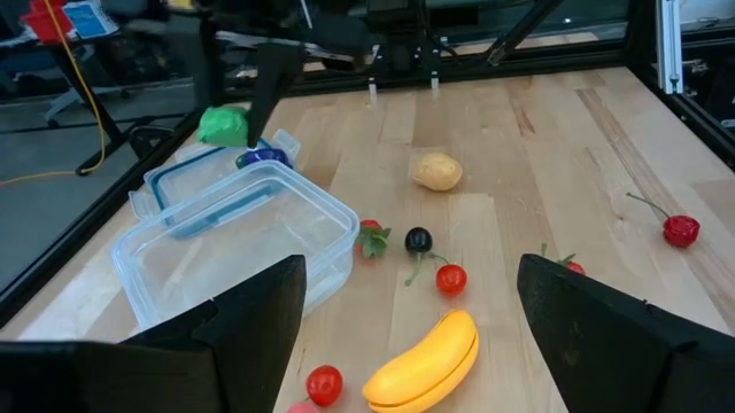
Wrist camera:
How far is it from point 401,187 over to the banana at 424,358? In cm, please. 22.8 cm
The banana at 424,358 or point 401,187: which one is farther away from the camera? point 401,187
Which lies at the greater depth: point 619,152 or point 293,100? point 293,100
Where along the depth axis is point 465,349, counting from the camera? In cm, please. 24.4 cm
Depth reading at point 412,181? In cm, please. 43.4 cm
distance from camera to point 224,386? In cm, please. 6.5 cm
